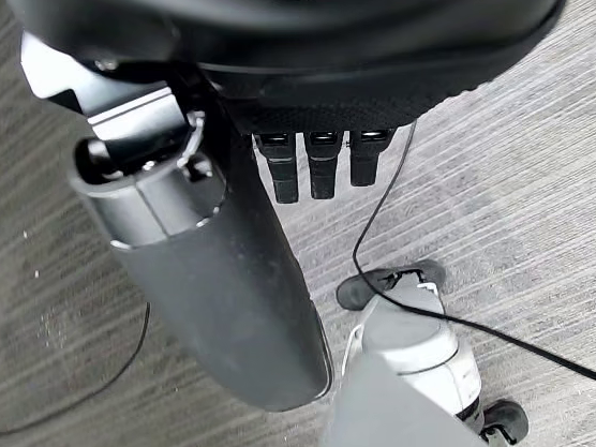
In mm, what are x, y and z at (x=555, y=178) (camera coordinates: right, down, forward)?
(440, -76, 557)

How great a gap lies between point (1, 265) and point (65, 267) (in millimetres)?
268

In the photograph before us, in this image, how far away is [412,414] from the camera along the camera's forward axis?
186 millimetres

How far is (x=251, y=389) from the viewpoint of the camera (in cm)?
8.8

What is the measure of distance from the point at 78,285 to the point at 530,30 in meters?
1.005

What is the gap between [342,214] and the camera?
64.1cm

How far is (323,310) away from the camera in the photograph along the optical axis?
635 millimetres

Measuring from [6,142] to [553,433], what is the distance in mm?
1526

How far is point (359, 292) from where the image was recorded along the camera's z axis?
1.982 feet

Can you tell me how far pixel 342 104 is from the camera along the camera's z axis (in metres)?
0.069

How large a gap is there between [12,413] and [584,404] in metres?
1.358

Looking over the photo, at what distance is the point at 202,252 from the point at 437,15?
0.177ft

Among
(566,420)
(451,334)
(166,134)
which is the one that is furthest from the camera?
(566,420)

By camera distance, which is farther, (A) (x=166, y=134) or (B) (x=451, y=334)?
(B) (x=451, y=334)

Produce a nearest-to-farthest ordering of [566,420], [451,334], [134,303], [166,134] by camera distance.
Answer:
[166,134] < [451,334] < [566,420] < [134,303]

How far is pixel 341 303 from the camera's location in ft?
2.027

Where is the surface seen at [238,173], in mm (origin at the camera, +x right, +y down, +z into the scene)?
(-12, -10, 67)

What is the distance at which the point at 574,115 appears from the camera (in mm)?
559

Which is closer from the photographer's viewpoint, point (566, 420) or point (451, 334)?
point (451, 334)

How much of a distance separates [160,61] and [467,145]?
647 millimetres

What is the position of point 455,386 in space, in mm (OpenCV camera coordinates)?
(134, 139, 268)

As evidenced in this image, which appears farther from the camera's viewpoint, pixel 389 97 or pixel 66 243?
pixel 66 243

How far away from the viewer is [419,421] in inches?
6.99
